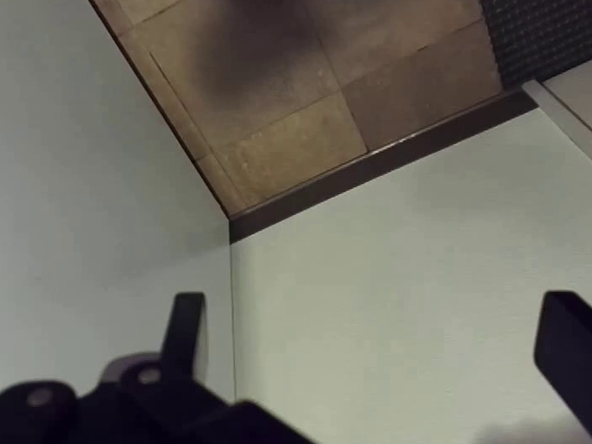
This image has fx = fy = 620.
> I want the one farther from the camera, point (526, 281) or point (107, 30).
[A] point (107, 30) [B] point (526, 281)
A
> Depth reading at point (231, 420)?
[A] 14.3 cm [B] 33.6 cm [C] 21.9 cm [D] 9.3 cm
D
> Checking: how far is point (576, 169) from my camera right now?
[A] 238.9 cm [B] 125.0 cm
B
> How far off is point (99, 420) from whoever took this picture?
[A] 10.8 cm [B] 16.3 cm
A
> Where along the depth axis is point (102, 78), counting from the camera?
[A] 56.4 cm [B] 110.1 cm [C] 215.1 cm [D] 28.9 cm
B
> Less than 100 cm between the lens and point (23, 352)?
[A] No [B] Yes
B
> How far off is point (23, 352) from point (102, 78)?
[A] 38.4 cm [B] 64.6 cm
B
